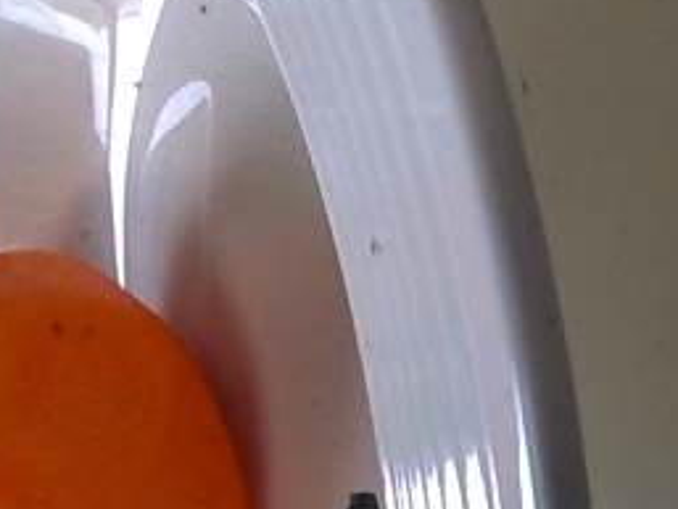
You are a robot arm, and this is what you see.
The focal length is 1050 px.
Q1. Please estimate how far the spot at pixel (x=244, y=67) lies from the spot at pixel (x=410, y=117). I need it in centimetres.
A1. Around 8.8 cm.

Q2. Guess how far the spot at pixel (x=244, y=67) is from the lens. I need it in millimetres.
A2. It's 147 mm away.

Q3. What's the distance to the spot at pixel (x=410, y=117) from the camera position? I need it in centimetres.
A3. I'd say 6.2 cm.

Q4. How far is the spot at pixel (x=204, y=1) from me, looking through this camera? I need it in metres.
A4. The camera is 0.150 m from the spot at pixel (x=204, y=1).

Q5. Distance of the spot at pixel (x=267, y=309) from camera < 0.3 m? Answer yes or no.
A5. yes

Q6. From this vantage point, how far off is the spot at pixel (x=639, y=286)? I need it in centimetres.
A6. It's 15.5 cm away.

